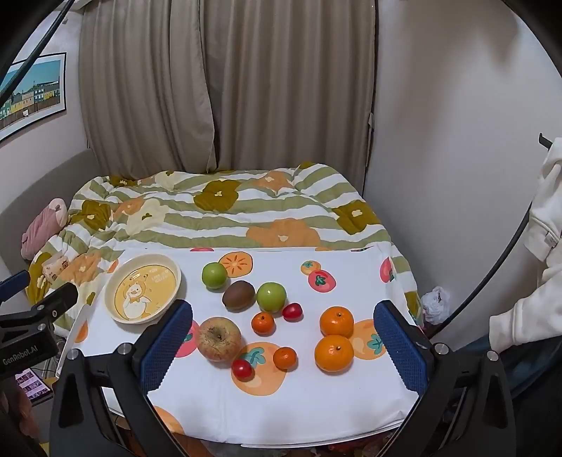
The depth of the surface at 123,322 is 303 mm.
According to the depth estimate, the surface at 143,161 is 1331 mm from the camera.
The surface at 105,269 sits 690 mm from the camera.
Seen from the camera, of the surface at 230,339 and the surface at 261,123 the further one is the surface at 261,123.
